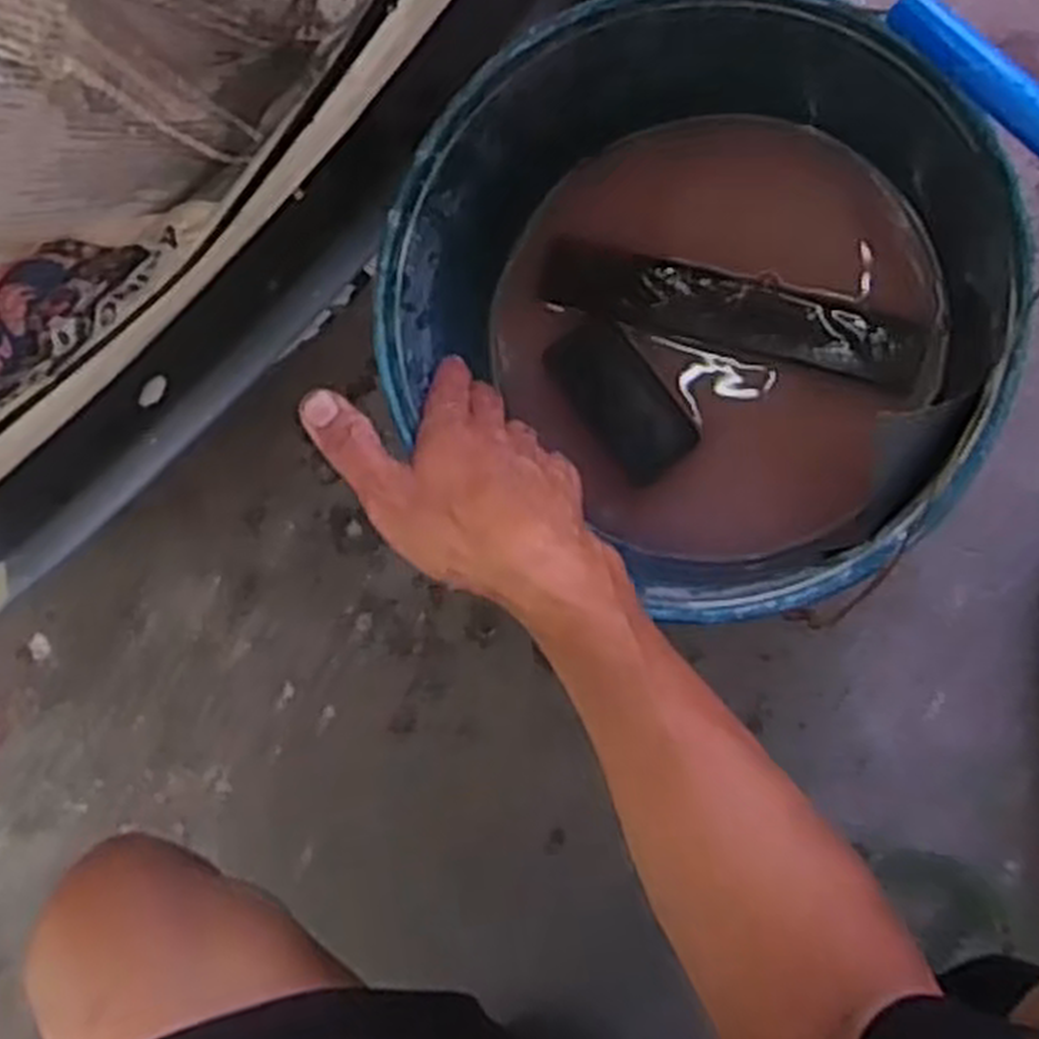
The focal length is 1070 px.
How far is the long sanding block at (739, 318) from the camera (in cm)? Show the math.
Opposite edges: (540, 273), (940, 363)
Real size ≈ 24.1 cm
Size in pixels = √((940 − 540)² + (363 − 273)²) = 410 px
Depth = focal length × real size / size in pixels = 1070 × 24.1 / 410 = 62.9 cm
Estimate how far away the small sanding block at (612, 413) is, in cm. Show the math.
Opposite edges: (564, 334), (672, 469)
Real size ≈ 10.5 cm
Size in pixels = √((672 − 564)² + (469 − 334)²) = 173 px
Depth = focal length × real size / size in pixels = 1070 × 10.5 / 173 = 64.9 cm
